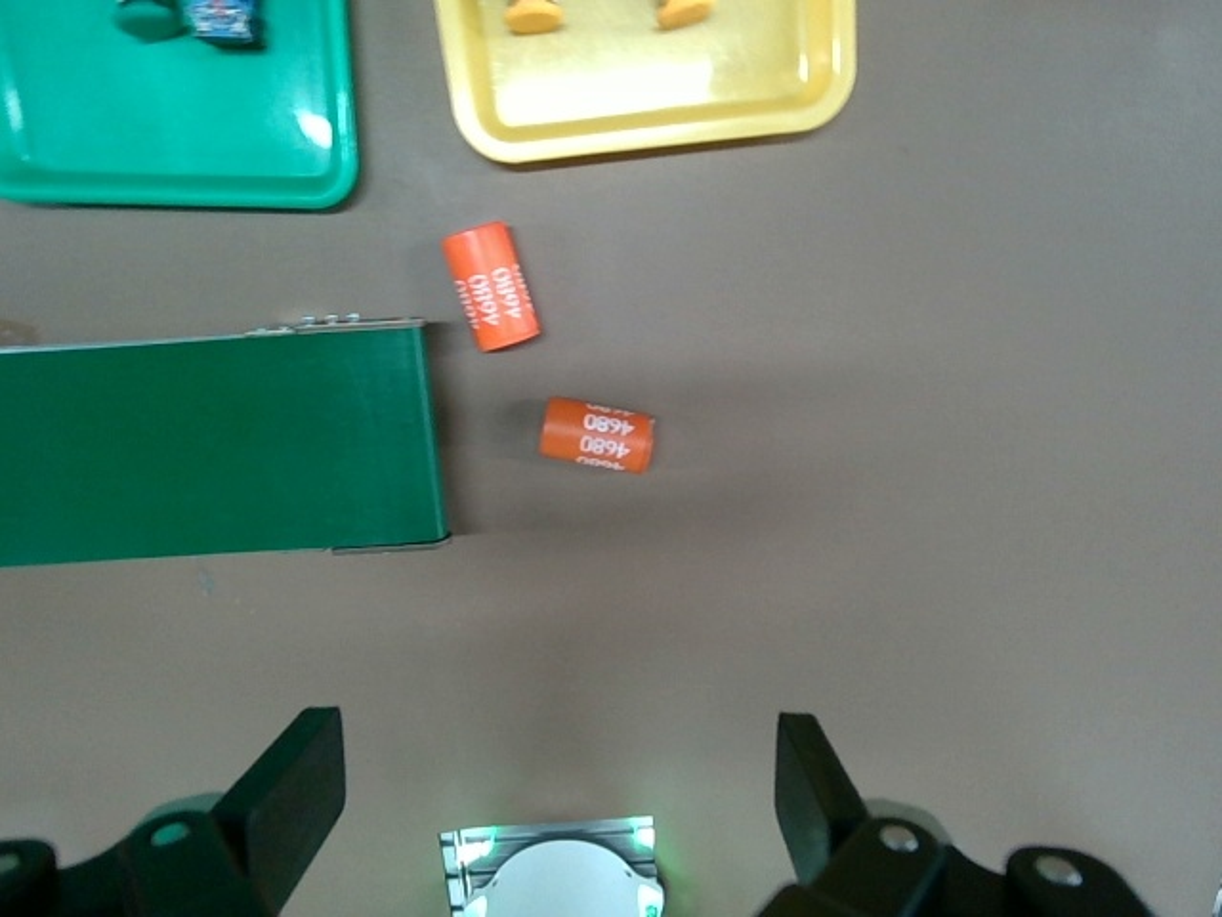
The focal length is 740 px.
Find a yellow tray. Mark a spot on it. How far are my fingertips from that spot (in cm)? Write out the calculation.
Where the fingertips would meet: pixel (567, 730), depth ≈ 16.4 cm
Yellow tray: pixel (650, 104), depth ≈ 50.8 cm
Forward = object depth − fingertip depth = 50.8 − 16.4 = 34.4 cm
Right of the fingertips ≈ 3.4 cm
Down from the fingertips ≈ -30.7 cm
Straight-line distance = √(forward² + right² + down²) = √(34.4² + 3.4² + (-30.7)²) = 46.2 cm
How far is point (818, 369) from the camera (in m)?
0.57
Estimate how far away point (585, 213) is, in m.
0.53
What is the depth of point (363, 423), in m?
0.49
